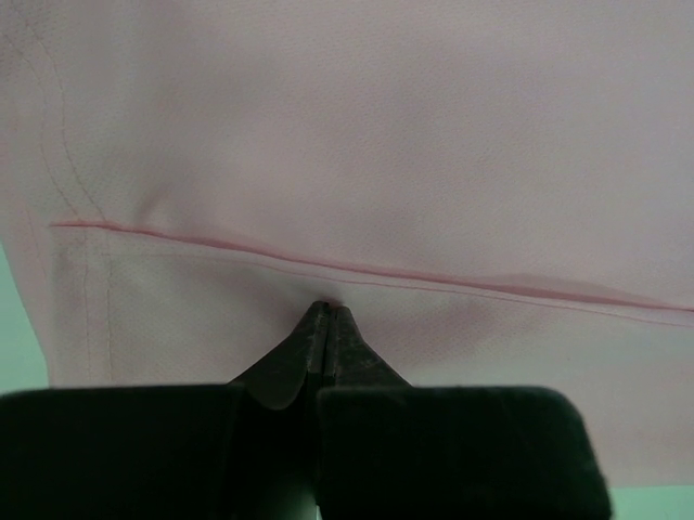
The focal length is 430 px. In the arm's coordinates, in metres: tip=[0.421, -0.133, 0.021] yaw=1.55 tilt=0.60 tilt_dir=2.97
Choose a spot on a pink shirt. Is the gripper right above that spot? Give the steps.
Pink shirt: pixel (380, 130)
Spot straight below the gripper: (333, 312)
Offset right in the image ≈ 0.014 m
Offset up in the image ≈ 0.061 m
Image right, in the arm's axes = (cos(yaw), sin(yaw)) = (cos(1.55), sin(1.55)) = (0.021, 1.000)
Image up, in the arm's axes = (-sin(yaw), cos(yaw)) = (-1.000, 0.021)
Move = offset right × image right + offset up × image up = 0.014 × (0.021, 1.000) + 0.061 × (-1.000, 0.021) = (-0.061, 0.015) m
Target = tip + move = (0.421, -0.133) + (-0.061, 0.015) = (0.360, -0.118) m
Distance to move = √((-0.061)² + 0.015²) = 0.063 m
Lined up (within 0.02 m)? 0.063 ≥ 0.02, so no
